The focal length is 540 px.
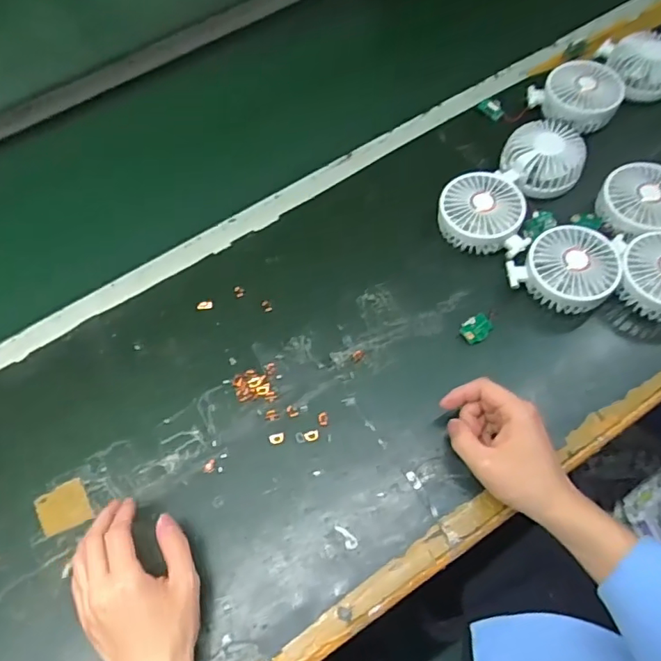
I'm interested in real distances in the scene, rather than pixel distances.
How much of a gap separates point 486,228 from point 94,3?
0.84 m

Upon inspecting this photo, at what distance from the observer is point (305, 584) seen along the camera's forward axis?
0.46 meters

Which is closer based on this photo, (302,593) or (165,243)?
(302,593)

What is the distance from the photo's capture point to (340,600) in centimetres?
45.4

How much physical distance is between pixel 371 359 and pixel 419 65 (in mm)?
429

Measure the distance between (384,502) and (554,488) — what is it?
143 millimetres

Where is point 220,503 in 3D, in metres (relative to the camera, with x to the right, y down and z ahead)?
(-0.100, 0.157, 0.495)

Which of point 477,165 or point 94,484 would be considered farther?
point 477,165

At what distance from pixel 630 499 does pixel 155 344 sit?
96.3cm

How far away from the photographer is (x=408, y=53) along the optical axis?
0.74 meters

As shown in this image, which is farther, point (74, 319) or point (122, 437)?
point (74, 319)

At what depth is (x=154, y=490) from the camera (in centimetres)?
50.3

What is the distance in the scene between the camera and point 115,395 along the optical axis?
549mm

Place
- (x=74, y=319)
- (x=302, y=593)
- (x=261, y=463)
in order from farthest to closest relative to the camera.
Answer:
(x=74, y=319) → (x=261, y=463) → (x=302, y=593)

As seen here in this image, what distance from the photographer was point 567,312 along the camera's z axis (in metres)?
0.54

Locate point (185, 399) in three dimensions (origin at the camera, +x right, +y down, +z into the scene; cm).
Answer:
(-14.4, 6.9, 54.0)

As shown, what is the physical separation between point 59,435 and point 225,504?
0.600 ft

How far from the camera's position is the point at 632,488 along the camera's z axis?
1062mm

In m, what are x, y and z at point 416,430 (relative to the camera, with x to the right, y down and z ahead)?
(0.081, 0.094, 0.513)

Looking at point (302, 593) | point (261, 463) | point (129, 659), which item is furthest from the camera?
point (261, 463)

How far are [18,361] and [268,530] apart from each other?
321 millimetres

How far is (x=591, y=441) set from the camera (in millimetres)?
493

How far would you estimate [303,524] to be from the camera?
487 mm
